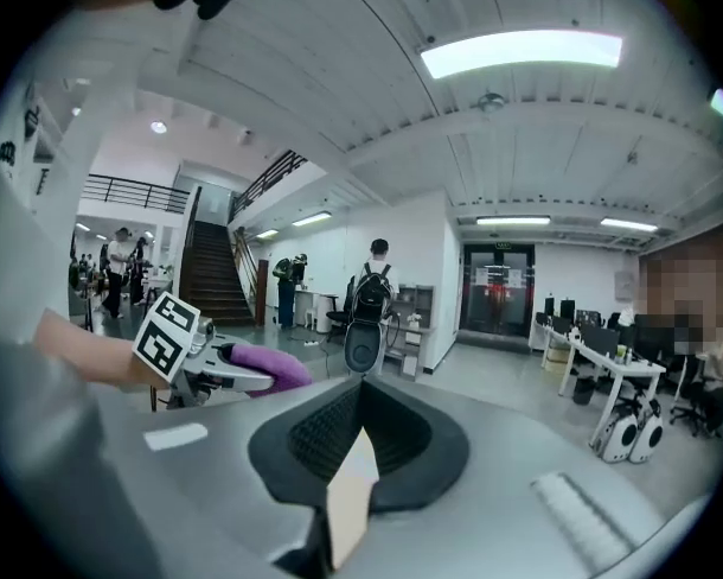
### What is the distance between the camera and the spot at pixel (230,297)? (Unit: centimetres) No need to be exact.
Approximately 318 cm.

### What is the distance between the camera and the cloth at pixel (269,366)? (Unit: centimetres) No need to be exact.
Approximately 23 cm.

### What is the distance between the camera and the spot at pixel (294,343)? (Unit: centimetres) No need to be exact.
Approximately 250 cm.

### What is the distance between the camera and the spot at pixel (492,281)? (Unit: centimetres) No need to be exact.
Approximately 379 cm.

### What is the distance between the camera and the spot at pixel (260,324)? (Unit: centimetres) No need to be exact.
Approximately 306 cm.

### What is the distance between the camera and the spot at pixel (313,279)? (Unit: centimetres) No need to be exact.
Approximately 402 cm.

